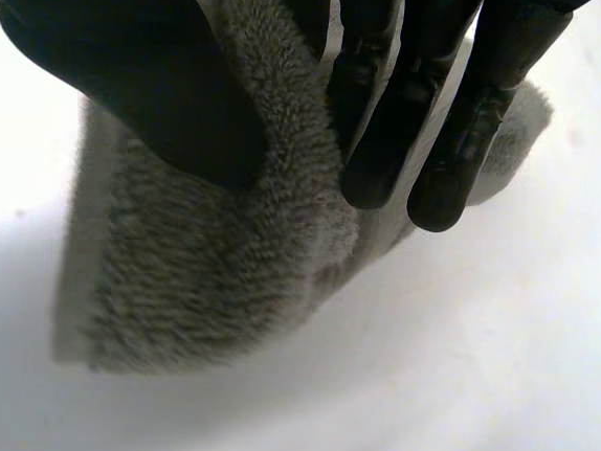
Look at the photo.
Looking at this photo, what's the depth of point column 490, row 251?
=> 24.8 cm.
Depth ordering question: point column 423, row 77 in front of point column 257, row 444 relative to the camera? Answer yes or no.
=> Yes.
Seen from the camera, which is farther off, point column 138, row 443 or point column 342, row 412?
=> Point column 342, row 412.
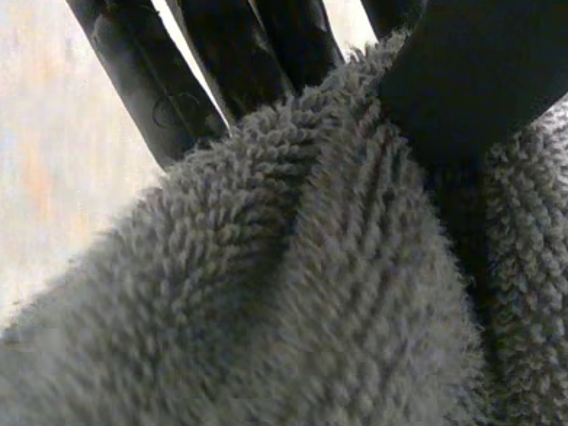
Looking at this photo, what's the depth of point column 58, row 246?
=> 68.4 cm.
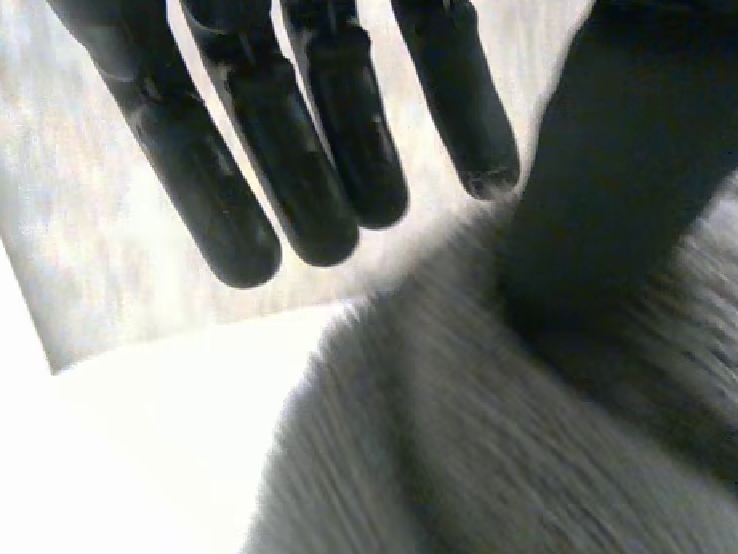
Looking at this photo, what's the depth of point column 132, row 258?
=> 67.2 cm.
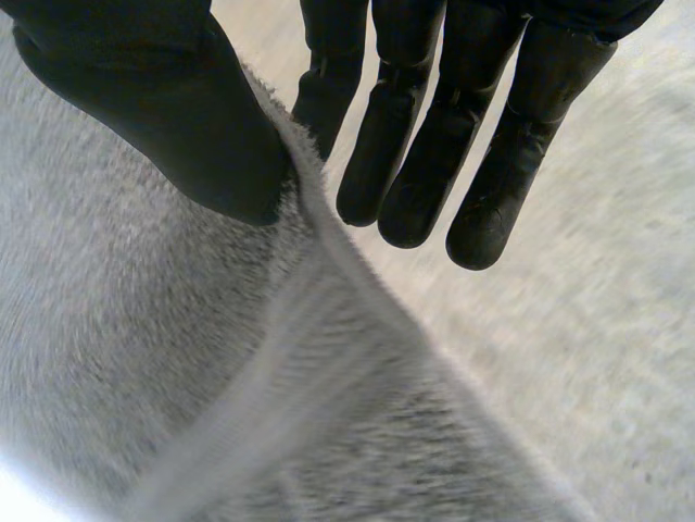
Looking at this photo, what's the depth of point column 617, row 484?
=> 58.3 cm.
